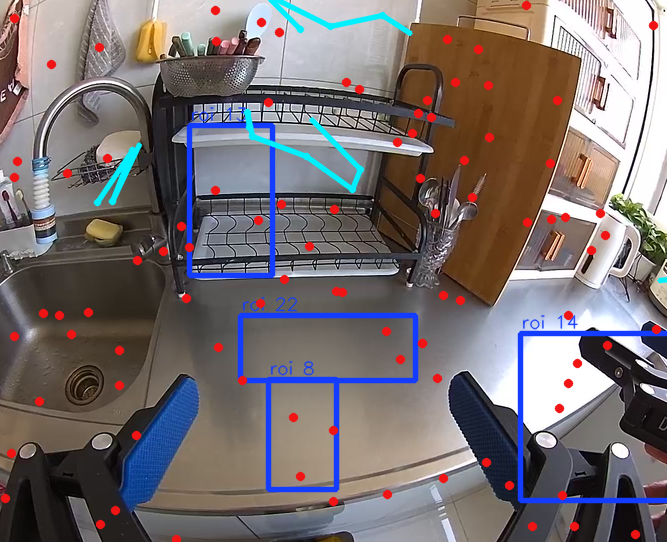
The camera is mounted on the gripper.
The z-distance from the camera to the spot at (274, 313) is 45.5 centimeters.
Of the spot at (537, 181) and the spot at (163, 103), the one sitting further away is the spot at (537, 181).
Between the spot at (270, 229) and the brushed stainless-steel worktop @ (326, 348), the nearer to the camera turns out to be the brushed stainless-steel worktop @ (326, 348).
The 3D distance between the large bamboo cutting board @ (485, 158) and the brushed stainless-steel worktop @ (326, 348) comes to 41.7 centimeters.
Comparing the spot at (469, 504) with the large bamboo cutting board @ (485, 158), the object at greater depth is the spot at (469, 504).
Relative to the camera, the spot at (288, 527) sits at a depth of 46.8 centimeters.
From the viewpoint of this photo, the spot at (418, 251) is 51.3 centimeters away.
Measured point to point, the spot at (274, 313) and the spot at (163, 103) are 33.3 centimeters apart.
